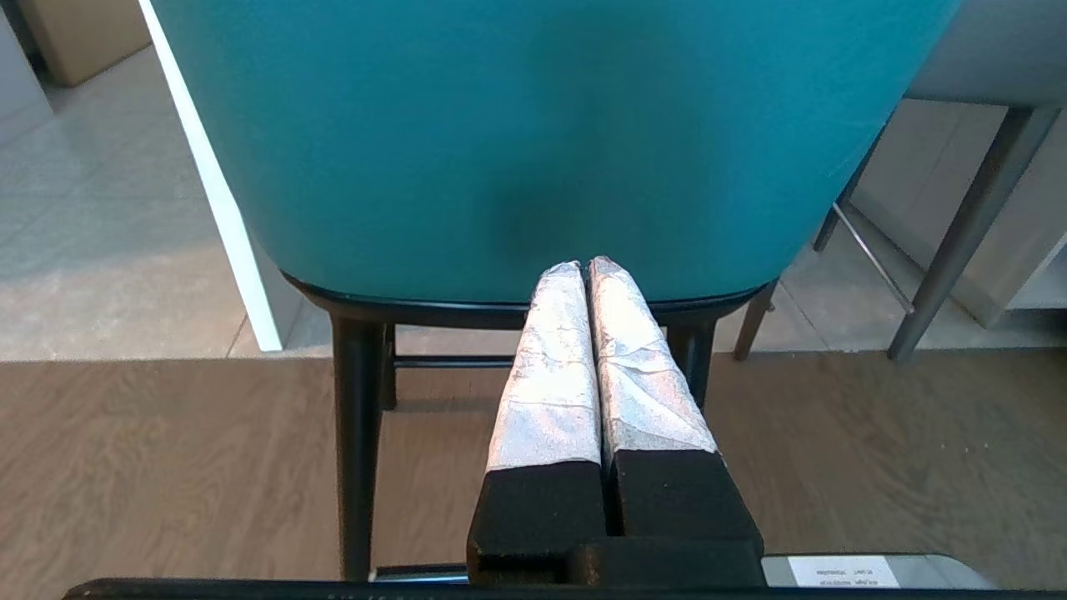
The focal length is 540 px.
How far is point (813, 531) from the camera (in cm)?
83.6
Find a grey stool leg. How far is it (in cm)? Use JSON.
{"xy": [1028, 122], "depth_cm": 83.3}
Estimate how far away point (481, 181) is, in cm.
25.8
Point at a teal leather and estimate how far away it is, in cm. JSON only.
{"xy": [464, 142], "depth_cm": 24.2}
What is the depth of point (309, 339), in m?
1.08
